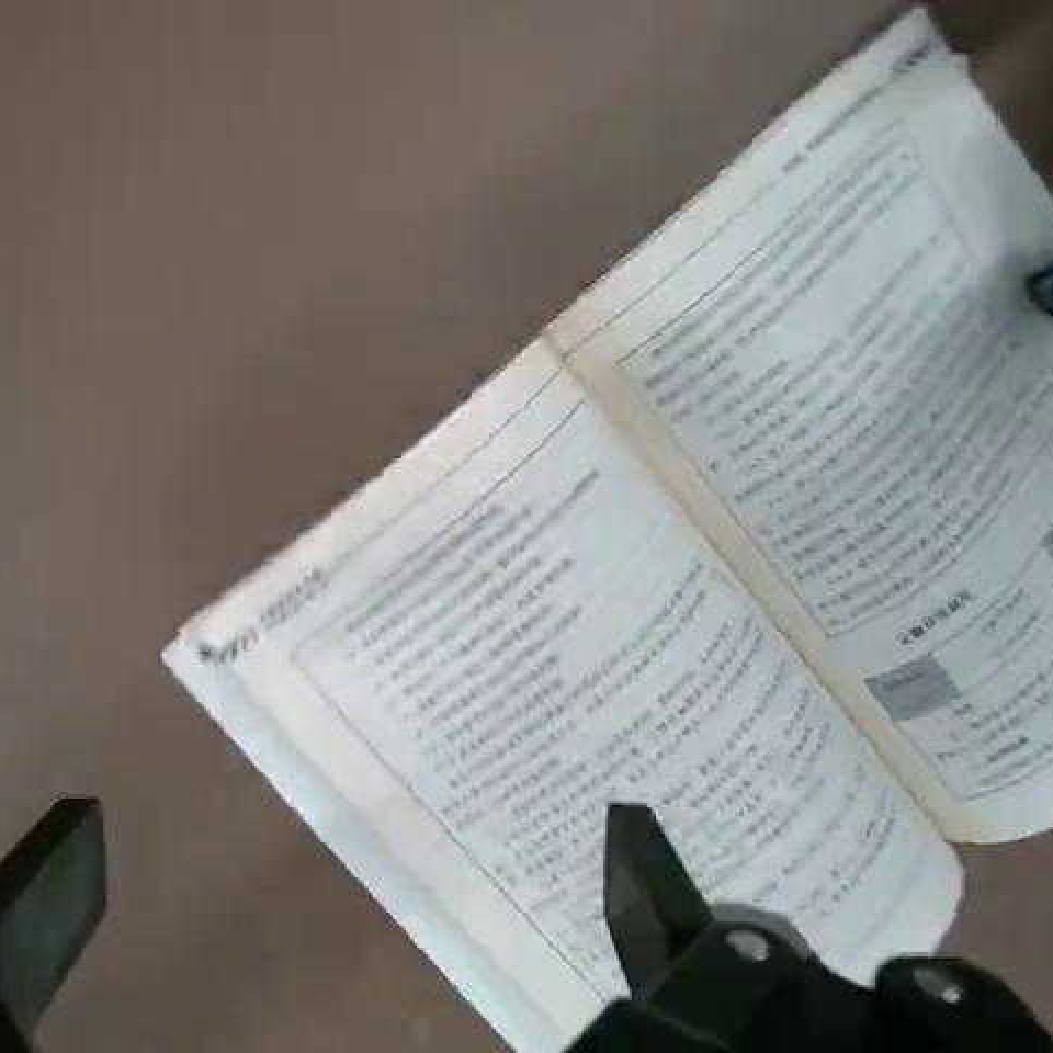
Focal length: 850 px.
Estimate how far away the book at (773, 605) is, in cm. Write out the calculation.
Actual span: about 23.6 cm
Opposite edges: (542, 334), (975, 841)
Span in the image = sqrt((975 - 542)^2 + (841 - 334)^2) = 667 px
Depth = focal length * actual span / span in the image = 850 * 23.6 / 667 = 30.1 cm
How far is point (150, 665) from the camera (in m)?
0.28
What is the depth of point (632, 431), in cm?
27.4
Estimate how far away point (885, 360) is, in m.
0.27
